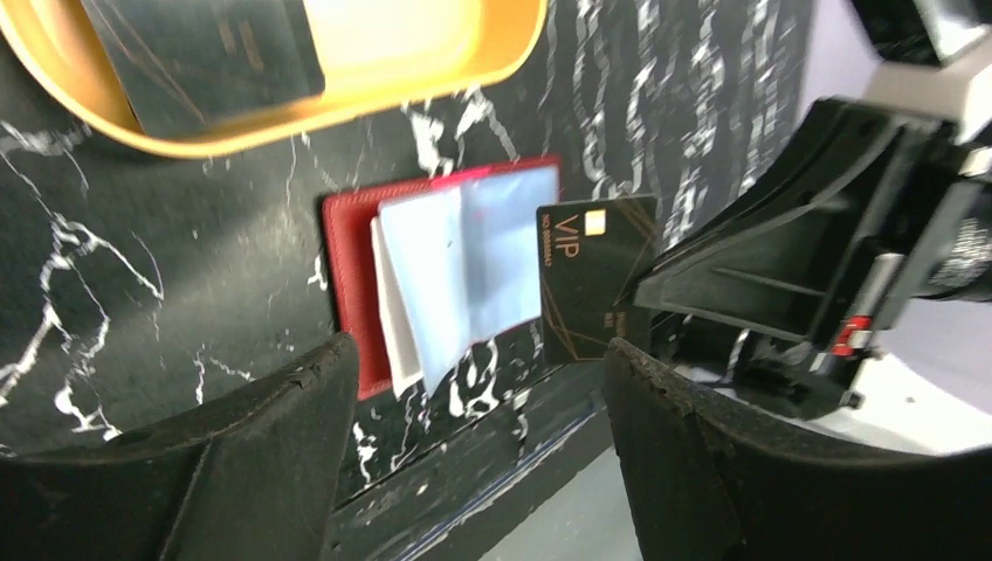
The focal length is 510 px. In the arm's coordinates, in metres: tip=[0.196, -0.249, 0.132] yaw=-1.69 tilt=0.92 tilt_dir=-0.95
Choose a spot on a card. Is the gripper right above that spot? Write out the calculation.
Card: pixel (593, 233)
Going straight down, the gripper lands at: (306, 269)
Gap right in the picture ≈ 0.094 m
Gap up in the picture ≈ 0.016 m
Picture right, in the arm's axes = (cos(yaw), sin(yaw)) = (cos(-1.69), sin(-1.69)) = (-0.119, -0.993)
Picture up, in the arm's axes = (-sin(yaw), cos(yaw)) = (0.993, -0.119)
Move = gap right * picture right + gap up * picture up = 0.094 * (-0.119, -0.993) + 0.016 * (0.993, -0.119) = (0.005, -0.095) m
Goal = tip + move = (0.196, -0.249) + (0.005, -0.095) = (0.201, -0.344) m
Length of the move = sqrt(0.005^2 + (-0.095)^2) = 0.095 m
Lined up (within 0.02 m)? 0.095 >= 0.02, so no
